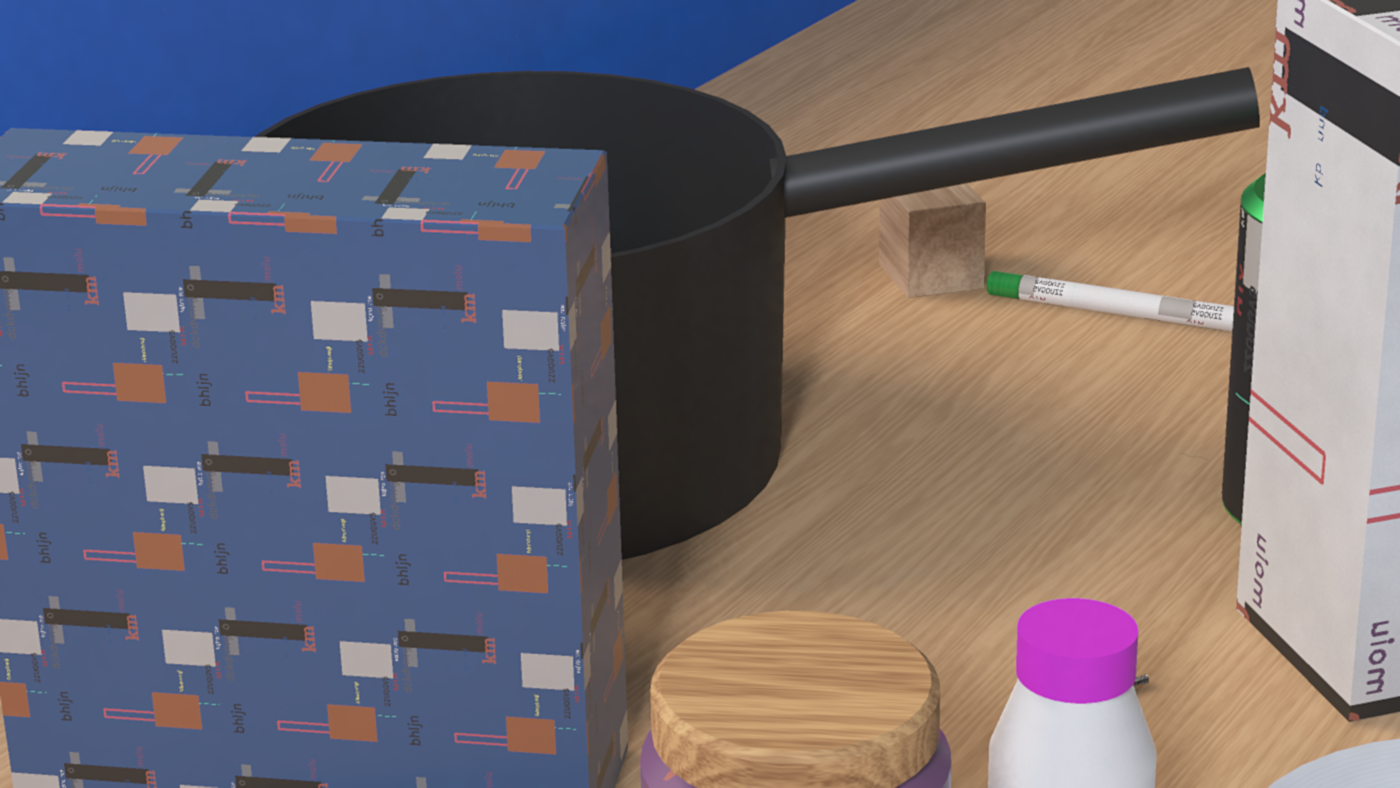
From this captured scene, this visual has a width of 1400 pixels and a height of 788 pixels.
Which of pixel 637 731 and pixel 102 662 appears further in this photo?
pixel 637 731

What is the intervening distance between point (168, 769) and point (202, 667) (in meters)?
0.038

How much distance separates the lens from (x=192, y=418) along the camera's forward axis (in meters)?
0.791

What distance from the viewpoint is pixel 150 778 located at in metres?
0.846

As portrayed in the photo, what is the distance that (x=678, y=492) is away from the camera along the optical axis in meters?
0.997

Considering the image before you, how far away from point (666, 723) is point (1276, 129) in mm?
354

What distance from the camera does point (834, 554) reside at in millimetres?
996

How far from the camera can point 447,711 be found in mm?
819

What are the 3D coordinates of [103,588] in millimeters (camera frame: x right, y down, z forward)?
(-171, 56, 820)

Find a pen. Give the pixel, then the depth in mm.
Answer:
(1111, 300), 1172 mm

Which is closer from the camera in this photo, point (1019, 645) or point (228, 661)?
point (1019, 645)

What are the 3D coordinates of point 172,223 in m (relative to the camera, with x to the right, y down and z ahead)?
(-0.141, -0.046, 0.767)

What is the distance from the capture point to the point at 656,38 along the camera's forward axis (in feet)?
5.003

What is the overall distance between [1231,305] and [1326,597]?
31.0 centimetres

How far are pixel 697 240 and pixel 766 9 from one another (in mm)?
679

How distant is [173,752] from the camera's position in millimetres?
841

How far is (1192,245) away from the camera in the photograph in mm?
1243

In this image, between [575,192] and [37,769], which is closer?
[575,192]
